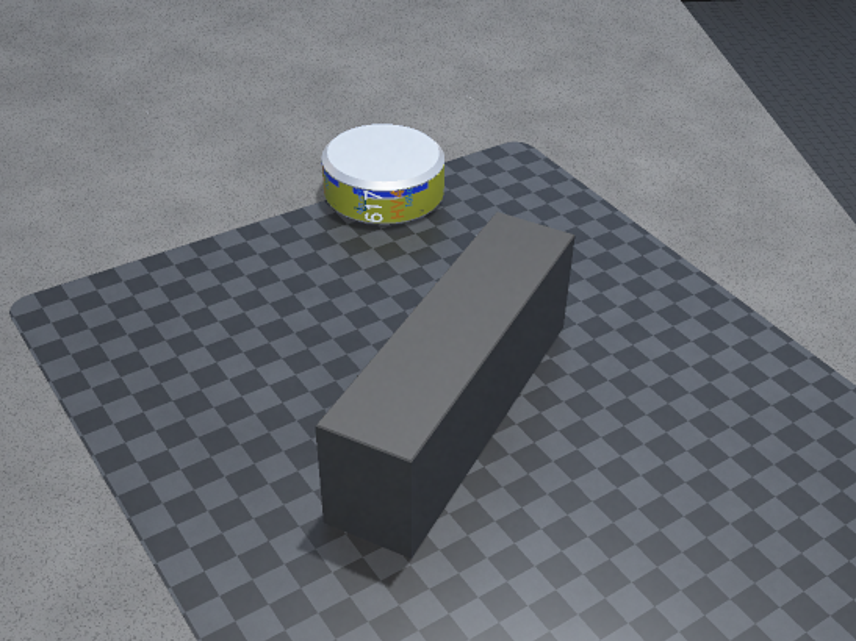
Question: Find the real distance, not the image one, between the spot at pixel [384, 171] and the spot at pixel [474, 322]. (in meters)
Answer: 0.212 m

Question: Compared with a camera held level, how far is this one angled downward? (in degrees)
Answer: 39°

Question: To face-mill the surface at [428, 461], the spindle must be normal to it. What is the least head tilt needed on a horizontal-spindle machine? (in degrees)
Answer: 0°

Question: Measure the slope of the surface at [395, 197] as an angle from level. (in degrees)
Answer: 89°

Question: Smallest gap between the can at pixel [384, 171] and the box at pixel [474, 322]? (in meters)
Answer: 0.100 m

